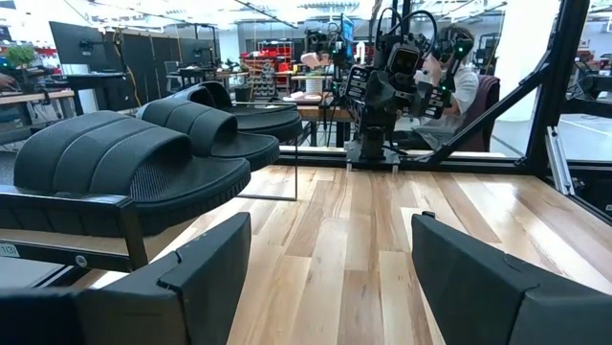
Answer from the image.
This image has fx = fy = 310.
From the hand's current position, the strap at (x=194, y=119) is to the left.
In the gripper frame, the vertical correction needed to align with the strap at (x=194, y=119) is 0.5 cm up.
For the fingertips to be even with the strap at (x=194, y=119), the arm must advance 19.4 cm.
